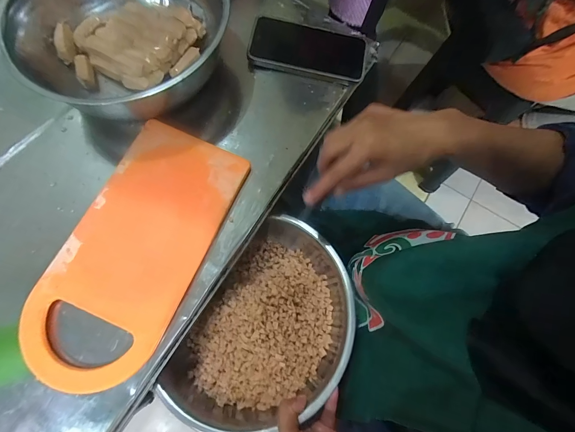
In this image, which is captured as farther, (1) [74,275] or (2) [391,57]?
(2) [391,57]

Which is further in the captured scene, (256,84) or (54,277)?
(256,84)

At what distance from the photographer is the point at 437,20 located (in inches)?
48.33

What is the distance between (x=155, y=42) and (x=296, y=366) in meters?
0.457

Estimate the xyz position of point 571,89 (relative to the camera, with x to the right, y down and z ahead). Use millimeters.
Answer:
(642, -285, 676)

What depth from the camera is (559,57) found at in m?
0.630

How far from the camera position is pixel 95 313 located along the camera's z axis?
299 millimetres

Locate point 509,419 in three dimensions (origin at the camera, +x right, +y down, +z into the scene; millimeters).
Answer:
(116, 107, 151)

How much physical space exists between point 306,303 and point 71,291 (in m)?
0.275

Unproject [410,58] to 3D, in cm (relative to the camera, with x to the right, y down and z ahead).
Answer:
(58.1, -74.3, 140.0)

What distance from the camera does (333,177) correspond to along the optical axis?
0.298 meters

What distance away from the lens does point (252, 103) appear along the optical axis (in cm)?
39.4

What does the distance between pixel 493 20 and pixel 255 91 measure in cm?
60.7

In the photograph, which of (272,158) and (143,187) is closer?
(143,187)

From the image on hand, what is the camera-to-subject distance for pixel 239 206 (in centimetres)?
35.7

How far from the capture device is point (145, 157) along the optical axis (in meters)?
0.351

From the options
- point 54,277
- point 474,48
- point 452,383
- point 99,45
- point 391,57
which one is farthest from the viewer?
point 391,57

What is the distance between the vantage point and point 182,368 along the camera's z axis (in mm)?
384

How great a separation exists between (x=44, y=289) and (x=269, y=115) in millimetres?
329

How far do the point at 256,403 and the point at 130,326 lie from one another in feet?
0.572

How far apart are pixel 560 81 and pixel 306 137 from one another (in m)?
0.666

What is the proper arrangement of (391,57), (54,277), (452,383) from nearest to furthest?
(452,383) → (54,277) → (391,57)

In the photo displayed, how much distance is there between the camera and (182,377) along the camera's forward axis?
0.376m
